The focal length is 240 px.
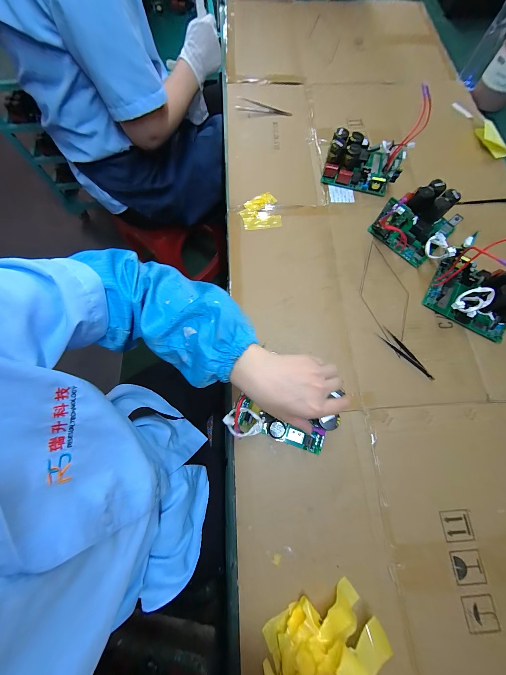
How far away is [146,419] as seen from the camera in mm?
412

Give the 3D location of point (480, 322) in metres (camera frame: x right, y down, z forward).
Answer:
(0.397, -0.026, 0.412)

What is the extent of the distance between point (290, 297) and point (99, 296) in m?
0.29

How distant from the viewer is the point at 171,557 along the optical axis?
354 mm

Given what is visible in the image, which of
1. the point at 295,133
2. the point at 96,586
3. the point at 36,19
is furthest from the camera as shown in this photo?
the point at 295,133

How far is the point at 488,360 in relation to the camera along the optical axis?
1.311 ft

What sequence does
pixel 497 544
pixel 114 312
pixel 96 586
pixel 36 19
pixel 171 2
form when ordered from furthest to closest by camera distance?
pixel 171 2
pixel 36 19
pixel 497 544
pixel 114 312
pixel 96 586

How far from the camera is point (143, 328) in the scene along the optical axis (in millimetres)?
269

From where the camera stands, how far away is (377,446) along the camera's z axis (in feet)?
1.15

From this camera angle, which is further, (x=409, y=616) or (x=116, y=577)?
(x=409, y=616)

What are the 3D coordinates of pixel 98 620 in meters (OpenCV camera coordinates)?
(-0.127, 0.233, 0.194)

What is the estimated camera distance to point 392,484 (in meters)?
0.34

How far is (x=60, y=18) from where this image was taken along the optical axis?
0.37 metres

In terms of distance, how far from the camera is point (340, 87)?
615 millimetres

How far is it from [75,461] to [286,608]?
31.1 cm

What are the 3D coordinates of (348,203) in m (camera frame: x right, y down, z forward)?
(0.200, -0.281, 0.495)

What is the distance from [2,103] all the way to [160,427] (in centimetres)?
130.0

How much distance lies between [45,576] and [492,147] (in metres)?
0.97

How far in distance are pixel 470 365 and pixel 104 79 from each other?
2.679 feet

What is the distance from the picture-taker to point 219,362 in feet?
0.81

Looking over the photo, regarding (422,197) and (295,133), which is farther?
(295,133)

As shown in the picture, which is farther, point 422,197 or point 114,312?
point 422,197

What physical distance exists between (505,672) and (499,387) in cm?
34.6
